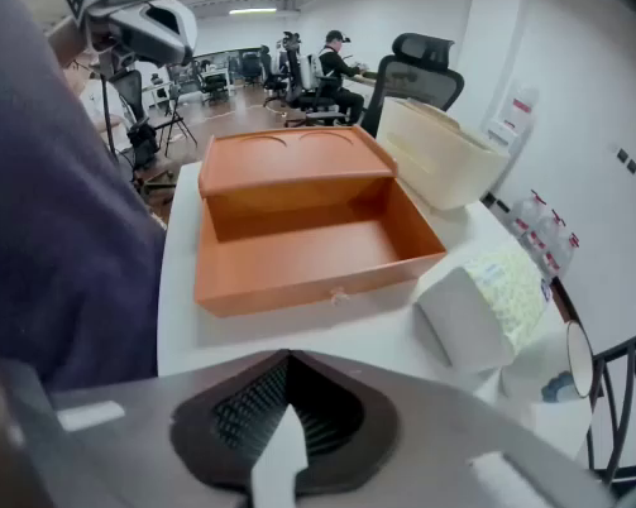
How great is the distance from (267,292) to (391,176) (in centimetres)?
20.9

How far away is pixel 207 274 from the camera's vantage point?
0.161 metres

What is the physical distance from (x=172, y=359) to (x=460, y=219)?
0.452m

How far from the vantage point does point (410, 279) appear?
21.5 centimetres

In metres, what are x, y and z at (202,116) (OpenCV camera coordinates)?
(-1.950, -2.454, 2.587)

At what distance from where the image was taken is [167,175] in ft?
4.826

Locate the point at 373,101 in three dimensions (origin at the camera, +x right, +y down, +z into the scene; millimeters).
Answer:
(324, -839, 893)

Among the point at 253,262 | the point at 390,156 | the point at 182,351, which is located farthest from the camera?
the point at 390,156

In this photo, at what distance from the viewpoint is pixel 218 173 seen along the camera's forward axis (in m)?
0.201

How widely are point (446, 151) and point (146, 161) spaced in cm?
171.0

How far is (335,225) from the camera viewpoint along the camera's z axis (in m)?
0.251

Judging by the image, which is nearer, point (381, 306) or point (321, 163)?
point (381, 306)

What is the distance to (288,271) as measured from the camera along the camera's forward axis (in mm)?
206

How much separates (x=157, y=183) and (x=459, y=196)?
193.6 cm

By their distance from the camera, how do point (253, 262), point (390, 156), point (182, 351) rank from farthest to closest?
1. point (390, 156)
2. point (253, 262)
3. point (182, 351)

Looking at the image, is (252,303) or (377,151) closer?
(252,303)

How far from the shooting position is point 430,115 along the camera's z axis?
0.240 m

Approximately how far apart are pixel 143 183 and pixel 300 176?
1822 mm

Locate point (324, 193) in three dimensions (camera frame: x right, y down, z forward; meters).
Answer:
(0.009, -0.081, 0.252)

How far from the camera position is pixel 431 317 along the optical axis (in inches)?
6.98

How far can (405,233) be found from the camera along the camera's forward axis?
0.237 metres

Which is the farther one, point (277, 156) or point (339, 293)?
point (277, 156)

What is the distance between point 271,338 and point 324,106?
8.392 feet
